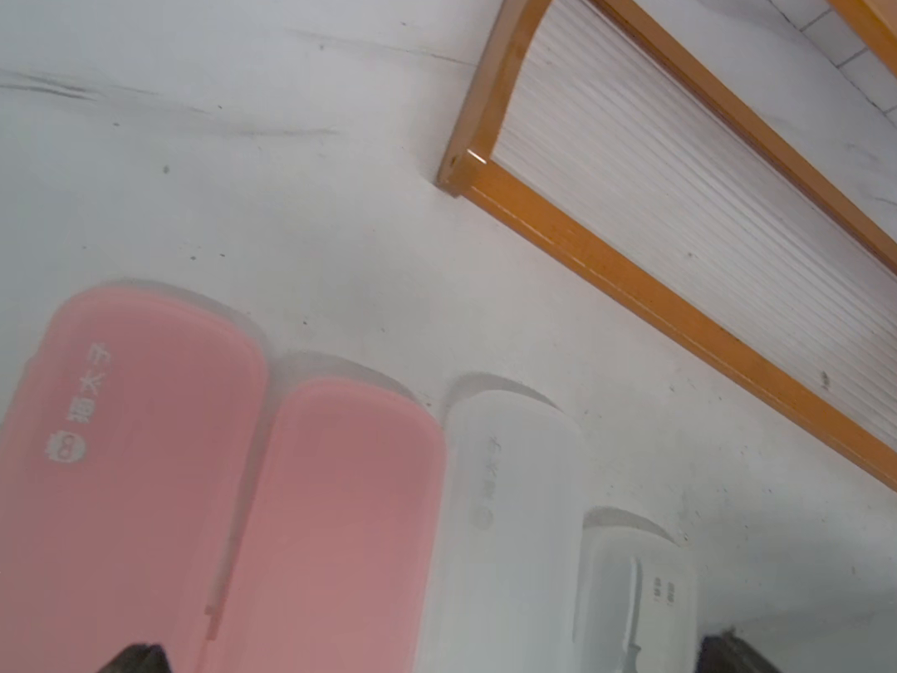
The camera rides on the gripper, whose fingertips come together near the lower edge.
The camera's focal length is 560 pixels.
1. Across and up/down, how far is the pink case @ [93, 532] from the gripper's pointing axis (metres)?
left by 0.104, down by 0.044
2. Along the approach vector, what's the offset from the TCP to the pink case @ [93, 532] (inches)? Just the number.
2.9
